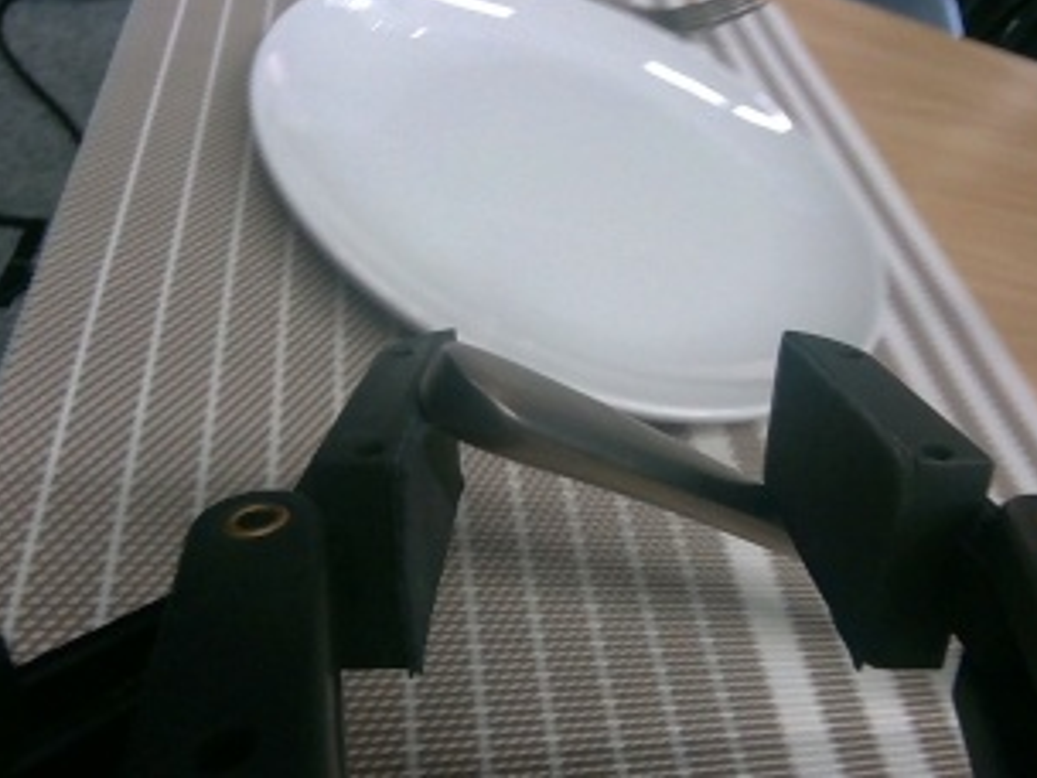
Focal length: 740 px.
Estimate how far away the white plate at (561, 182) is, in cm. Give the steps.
True size ≈ 19.5 cm
Edge pixels: (258, 59), (882, 318)
Apparent size = √((882 − 258)² + (318 − 59)²) = 676 px
Distance = focal length × true size ÷ apparent size = 740 × 19.5 ÷ 676 = 21.3 cm
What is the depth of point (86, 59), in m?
1.078
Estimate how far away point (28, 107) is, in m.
0.984
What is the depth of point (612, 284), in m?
0.215
